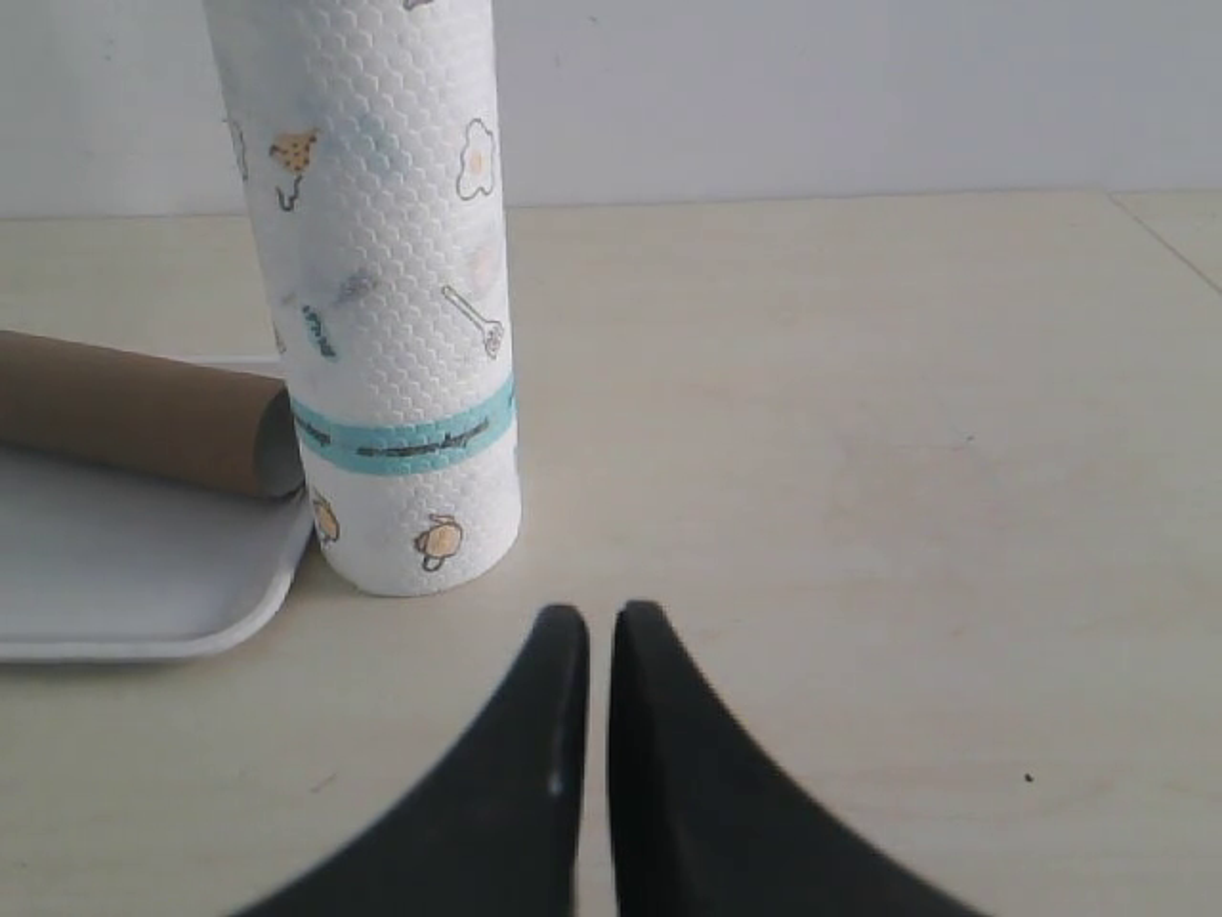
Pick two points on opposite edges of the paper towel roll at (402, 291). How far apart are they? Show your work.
Actual size: about 7.8 cm
Endpoints: (270, 300), (507, 285)
Size in pixels = sqrt((507 - 270)^2 + (300 - 285)^2) = 237 px
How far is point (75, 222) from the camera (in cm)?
68.1
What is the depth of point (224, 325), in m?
0.551
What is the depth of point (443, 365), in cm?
31.9
